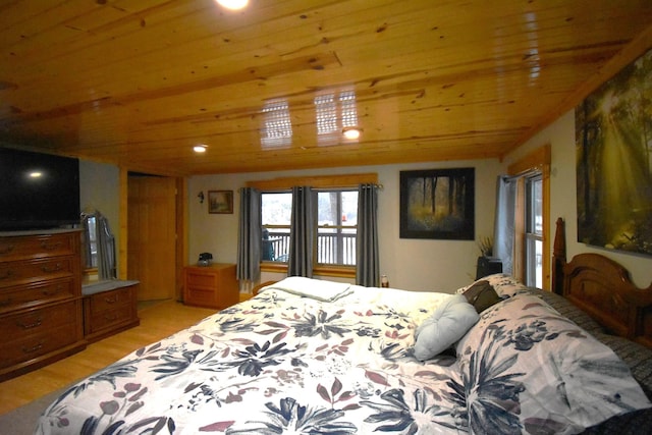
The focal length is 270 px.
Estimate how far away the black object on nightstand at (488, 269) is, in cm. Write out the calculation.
Endpoints: (476, 267), (503, 267)
True size ~ 26.8 cm
Apparent size = 503 - 476 = 27 px
Distance from the camera = focal length * true size / apparent size = 270 * 26.8 / 27 = 268.0 cm
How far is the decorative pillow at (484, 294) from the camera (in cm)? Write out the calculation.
Endpoints: (472, 284), (490, 307)
True size ~ 17.3 cm
Apparent size = sqrt((490 - 472)**2 + (307 - 284)**2) = 29 px
Distance from the camera = focal length * true size / apparent size = 270 * 17.3 / 29 = 161.1 cm
